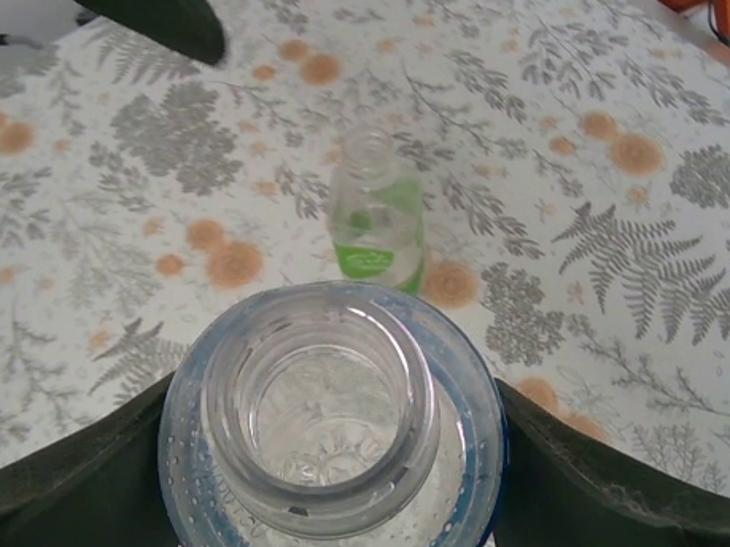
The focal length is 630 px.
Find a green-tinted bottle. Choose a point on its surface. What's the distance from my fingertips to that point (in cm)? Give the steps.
Where the fingertips would meet: pixel (337, 388), depth ~ 14.9 cm
Green-tinted bottle: pixel (377, 218), depth ~ 37.1 cm
Ahead = object depth - fingertip depth = 37.1 - 14.9 = 22.2 cm
Right of the fingertips ~ 2.1 cm
Down from the fingertips ~ -7.2 cm
Total distance = sqrt(ahead**2 + right**2 + down**2) = sqrt(22.2**2 + 2.1**2 + (-7.2)**2) = 23.4 cm
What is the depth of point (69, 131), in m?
0.604
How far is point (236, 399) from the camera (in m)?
0.105
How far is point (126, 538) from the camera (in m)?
0.097
